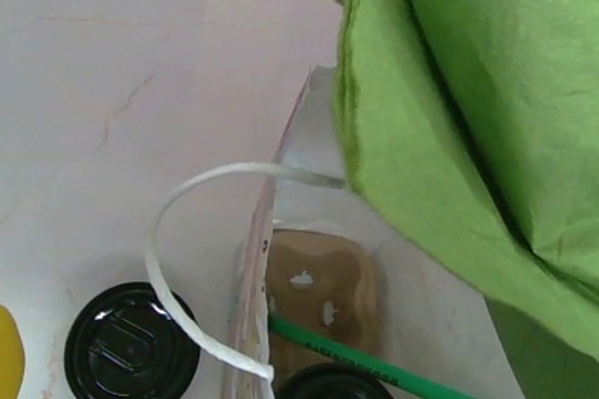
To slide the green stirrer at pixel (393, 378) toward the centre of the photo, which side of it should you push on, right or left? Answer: right
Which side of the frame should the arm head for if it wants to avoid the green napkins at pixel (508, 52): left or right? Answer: left
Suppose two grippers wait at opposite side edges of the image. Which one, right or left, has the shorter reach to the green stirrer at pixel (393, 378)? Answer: right
